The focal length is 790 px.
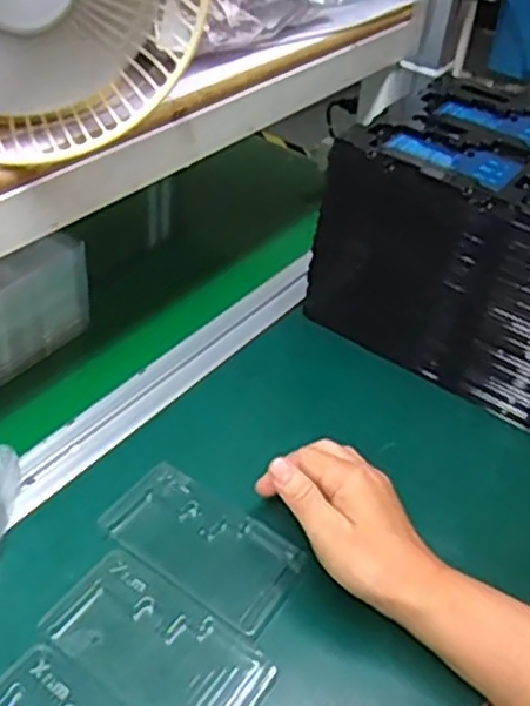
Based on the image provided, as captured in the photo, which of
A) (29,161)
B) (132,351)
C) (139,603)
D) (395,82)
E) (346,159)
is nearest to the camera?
(29,161)

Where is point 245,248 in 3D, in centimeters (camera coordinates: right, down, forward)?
(-2.9, -15.2, 113.2)

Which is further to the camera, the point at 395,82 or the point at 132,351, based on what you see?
the point at 132,351

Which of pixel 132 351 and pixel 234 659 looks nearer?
pixel 234 659

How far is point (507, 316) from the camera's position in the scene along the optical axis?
0.60 m

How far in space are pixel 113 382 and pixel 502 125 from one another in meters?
0.70

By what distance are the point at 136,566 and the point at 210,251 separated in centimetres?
68.6

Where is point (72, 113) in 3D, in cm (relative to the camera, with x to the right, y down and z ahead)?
(-11.9, -14.9, 47.6)

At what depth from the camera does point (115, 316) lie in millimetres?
1161

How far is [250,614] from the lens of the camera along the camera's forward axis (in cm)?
49.9

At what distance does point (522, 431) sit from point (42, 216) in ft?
1.35

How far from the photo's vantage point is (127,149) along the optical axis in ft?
1.70

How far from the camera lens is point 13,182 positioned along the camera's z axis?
17.56 inches

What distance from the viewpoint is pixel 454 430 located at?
2.117 ft

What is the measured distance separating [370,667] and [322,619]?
3.9 centimetres

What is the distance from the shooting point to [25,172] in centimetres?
45.2

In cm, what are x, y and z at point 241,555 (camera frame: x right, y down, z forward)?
(-1.6, 13.2, 53.3)

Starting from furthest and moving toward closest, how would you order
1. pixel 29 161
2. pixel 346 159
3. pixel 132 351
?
1. pixel 132 351
2. pixel 346 159
3. pixel 29 161

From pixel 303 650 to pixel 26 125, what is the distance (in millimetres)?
358

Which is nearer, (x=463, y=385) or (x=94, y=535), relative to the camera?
(x=94, y=535)

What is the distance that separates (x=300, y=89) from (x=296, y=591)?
395mm

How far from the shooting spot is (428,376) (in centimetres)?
67.7

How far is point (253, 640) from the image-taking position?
48.6cm
